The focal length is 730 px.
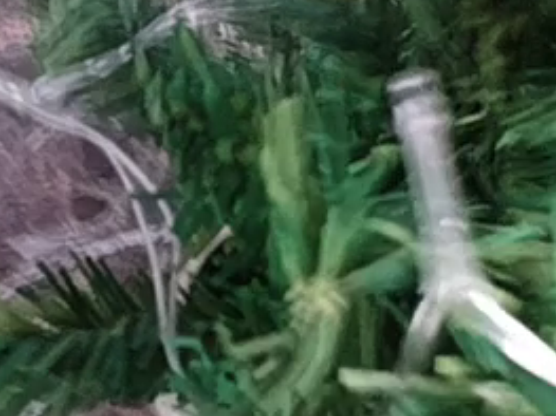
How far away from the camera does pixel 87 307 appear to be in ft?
0.549

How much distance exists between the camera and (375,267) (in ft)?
0.273

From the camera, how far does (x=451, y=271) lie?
0.269ft

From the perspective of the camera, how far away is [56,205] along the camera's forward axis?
12.24 inches

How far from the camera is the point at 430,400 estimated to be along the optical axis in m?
0.082

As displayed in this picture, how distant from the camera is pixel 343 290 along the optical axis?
81 mm

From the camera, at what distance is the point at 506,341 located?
0.078 meters

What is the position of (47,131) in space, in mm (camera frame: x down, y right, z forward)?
(-36, -108, 328)

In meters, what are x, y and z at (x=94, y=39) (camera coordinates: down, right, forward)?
(-0.035, -0.038, 0.143)

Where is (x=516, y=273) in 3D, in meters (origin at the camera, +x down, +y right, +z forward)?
(0.008, 0.029, 0.084)

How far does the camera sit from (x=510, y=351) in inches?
3.07

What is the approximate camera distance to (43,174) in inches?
12.46
